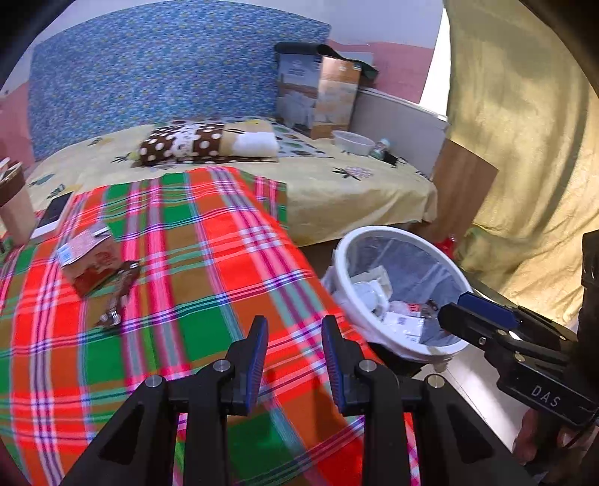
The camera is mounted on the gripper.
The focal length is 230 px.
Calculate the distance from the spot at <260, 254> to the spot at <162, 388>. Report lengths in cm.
21.1 cm
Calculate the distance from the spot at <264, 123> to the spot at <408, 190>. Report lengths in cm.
62.7 cm
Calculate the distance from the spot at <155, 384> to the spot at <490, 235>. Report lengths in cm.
121.5 cm
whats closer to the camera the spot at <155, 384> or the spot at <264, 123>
the spot at <155, 384>
